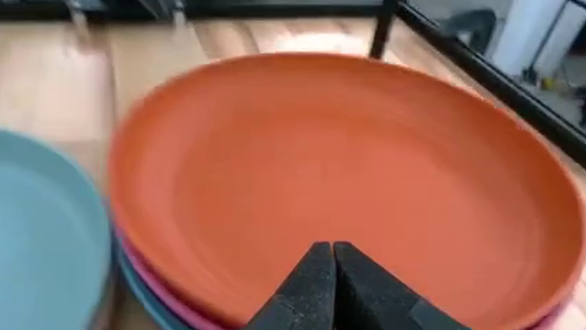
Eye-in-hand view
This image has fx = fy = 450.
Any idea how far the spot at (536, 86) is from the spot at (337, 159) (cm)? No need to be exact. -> About 259 cm apart.
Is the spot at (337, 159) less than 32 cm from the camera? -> Yes.
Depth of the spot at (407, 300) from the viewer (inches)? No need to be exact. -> 3 in from the camera.
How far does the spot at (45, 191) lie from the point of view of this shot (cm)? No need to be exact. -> It's about 22 cm away.
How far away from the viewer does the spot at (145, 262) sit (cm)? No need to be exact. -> Close to 15 cm.
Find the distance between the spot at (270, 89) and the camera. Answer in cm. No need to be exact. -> Roughly 28 cm from the viewpoint.
